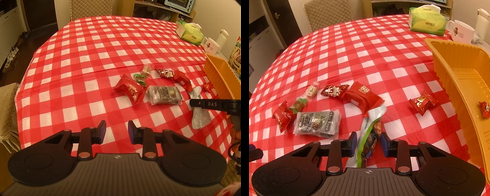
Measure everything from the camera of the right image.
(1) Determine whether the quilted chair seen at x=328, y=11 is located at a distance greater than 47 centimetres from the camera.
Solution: Yes.
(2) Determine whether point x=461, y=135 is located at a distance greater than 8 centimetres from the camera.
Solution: Yes.
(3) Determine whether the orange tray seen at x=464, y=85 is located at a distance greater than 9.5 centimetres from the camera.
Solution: Yes.
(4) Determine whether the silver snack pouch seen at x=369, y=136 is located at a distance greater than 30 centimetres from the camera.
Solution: No.
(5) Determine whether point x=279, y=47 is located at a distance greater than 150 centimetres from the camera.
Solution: Yes.
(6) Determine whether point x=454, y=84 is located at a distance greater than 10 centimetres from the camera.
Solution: Yes.
